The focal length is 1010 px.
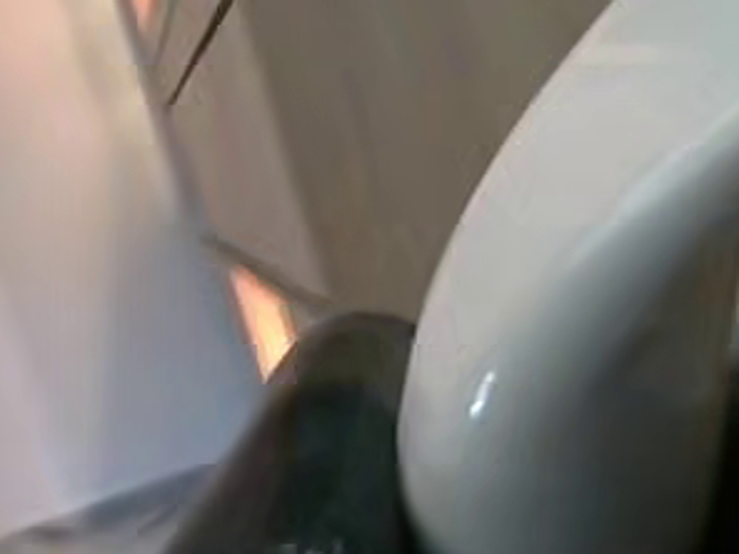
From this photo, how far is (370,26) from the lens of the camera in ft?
3.134

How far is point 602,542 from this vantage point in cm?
5.9

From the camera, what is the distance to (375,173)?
942 millimetres

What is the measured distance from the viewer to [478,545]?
0.061 meters

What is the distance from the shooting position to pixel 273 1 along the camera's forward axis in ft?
3.074

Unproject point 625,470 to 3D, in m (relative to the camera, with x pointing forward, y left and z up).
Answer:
(0.058, -0.015, -0.011)

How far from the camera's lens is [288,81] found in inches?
37.06

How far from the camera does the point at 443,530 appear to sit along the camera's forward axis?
61 mm

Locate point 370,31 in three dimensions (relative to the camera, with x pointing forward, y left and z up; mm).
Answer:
(955, -1, 229)

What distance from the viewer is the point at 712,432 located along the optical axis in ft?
0.196

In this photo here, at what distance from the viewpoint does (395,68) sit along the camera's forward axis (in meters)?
0.959
